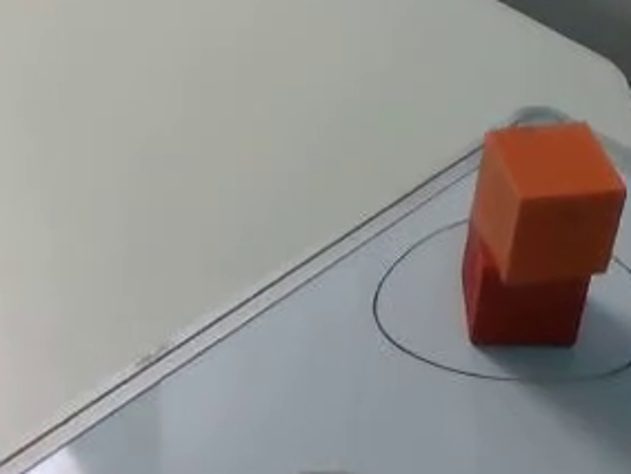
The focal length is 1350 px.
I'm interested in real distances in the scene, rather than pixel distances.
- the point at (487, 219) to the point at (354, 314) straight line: 0.088 m
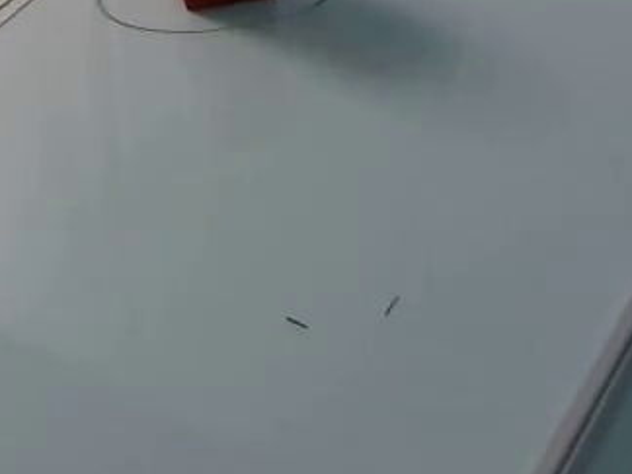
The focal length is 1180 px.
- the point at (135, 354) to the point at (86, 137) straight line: 0.146 m
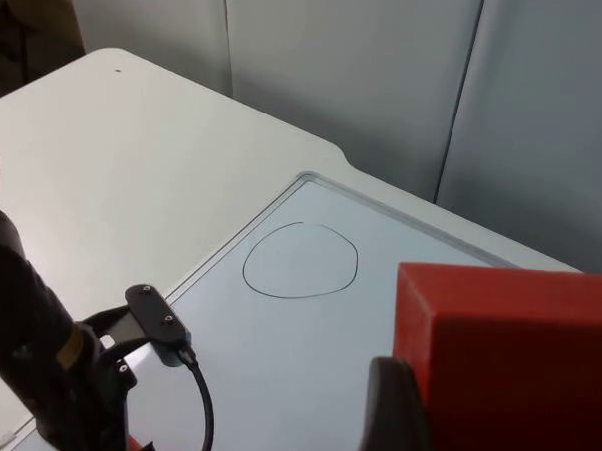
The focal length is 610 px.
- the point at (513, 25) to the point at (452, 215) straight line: 0.242 m
